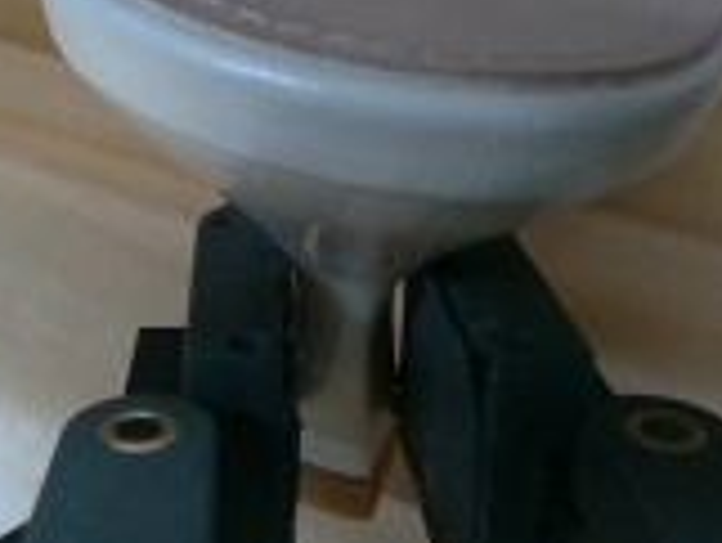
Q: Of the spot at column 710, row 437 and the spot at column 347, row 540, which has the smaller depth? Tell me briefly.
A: The spot at column 710, row 437 is closest.
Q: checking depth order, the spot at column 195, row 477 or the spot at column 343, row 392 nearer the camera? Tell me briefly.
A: Going with the spot at column 195, row 477.
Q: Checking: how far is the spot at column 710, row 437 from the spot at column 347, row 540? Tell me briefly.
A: 0.067 m
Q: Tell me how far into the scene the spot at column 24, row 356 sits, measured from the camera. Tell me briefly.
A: Estimated at 0.148 m.
